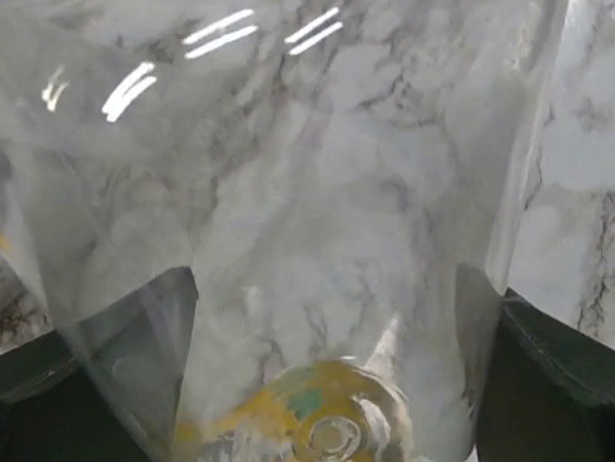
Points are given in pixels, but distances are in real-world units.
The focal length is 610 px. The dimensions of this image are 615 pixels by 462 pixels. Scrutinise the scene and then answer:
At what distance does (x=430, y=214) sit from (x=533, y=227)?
0.160ft

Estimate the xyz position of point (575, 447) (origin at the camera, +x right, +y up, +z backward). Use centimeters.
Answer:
(3.0, -2.5, -6.8)

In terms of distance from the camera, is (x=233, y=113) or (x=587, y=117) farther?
(x=233, y=113)

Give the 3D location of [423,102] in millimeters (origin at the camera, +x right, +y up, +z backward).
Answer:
(57, 64, -296)

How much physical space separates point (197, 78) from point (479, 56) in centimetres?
14.2

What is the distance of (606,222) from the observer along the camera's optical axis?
268 mm

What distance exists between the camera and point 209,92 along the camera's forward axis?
311mm

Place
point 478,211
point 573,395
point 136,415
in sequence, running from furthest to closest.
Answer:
point 478,211, point 136,415, point 573,395

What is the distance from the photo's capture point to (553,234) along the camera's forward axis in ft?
0.90

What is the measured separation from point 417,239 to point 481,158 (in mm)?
51

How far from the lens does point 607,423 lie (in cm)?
5.9

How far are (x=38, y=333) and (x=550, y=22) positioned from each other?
321mm

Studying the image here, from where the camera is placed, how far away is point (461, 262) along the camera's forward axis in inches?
11.58

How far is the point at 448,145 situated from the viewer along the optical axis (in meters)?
0.29

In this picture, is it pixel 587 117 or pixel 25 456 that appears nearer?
pixel 25 456

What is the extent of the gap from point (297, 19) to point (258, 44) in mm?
24

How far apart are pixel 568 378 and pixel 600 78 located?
0.24 meters

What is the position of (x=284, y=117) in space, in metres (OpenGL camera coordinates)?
(-0.011, 0.058, -0.313)

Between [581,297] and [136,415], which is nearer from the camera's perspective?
[136,415]

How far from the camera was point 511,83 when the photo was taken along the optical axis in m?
0.29

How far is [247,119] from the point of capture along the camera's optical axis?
31.4 centimetres

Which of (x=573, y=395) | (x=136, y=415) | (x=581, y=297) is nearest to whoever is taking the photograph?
(x=573, y=395)

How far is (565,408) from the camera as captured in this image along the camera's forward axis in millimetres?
71
